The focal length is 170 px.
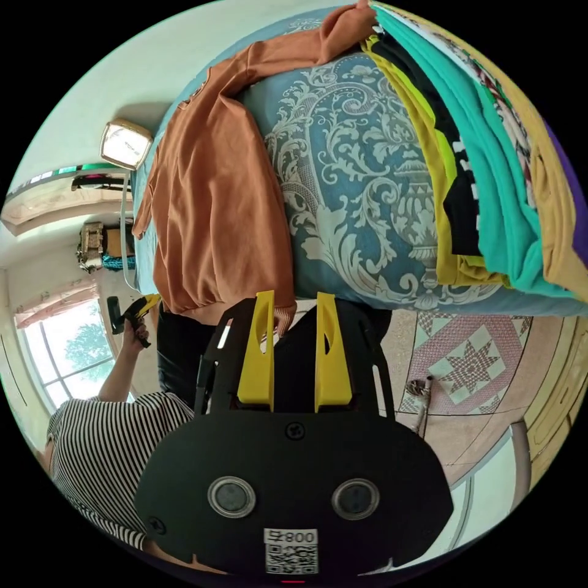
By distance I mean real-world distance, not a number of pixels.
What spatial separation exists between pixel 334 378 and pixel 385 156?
0.642 ft

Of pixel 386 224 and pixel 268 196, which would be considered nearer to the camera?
pixel 386 224

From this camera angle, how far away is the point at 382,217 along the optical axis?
0.137m

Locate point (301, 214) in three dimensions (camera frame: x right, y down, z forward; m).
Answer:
(0.007, -0.095, 0.181)

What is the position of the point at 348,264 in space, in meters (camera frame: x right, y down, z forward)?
(0.053, -0.033, 0.163)

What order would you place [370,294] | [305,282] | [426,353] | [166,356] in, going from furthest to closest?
[426,353] > [166,356] > [305,282] > [370,294]

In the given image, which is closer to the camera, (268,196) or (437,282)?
(437,282)

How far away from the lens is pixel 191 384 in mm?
350

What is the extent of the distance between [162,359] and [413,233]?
0.606m

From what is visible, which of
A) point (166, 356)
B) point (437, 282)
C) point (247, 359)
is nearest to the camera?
point (247, 359)

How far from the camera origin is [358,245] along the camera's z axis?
0.154 m

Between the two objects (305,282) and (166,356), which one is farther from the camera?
(166,356)

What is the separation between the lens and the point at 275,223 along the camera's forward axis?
6.96 inches

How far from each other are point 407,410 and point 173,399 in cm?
91.4

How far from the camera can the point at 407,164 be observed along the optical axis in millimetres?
112

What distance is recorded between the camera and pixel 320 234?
0.567ft

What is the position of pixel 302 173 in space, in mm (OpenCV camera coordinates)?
(9, -146, 170)

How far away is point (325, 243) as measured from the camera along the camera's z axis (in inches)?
6.74

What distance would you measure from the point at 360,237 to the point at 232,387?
6.21 inches

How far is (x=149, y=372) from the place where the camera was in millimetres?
2256

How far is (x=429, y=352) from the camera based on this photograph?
0.529 m

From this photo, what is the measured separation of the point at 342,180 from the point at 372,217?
0.051 metres

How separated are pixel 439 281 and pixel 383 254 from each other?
5.7cm
